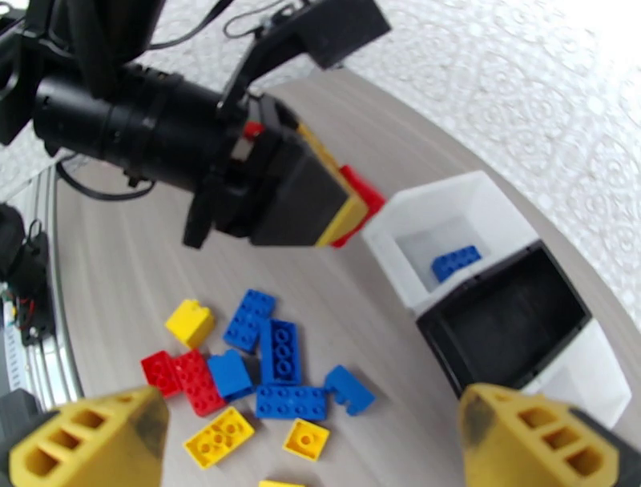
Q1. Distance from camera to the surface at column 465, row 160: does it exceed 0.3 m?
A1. Yes.

